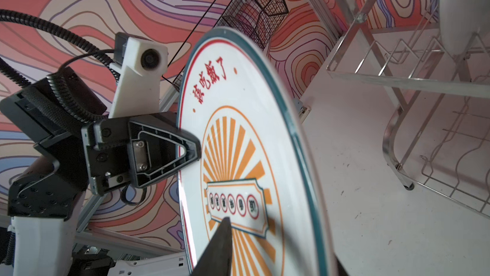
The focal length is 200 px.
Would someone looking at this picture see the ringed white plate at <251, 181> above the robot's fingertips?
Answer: Yes.
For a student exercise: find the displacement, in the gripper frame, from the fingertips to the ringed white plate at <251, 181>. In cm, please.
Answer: Left: 0.4 cm, up: 1.5 cm and forward: 1.2 cm.
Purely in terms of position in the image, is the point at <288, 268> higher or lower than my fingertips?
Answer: Lower.
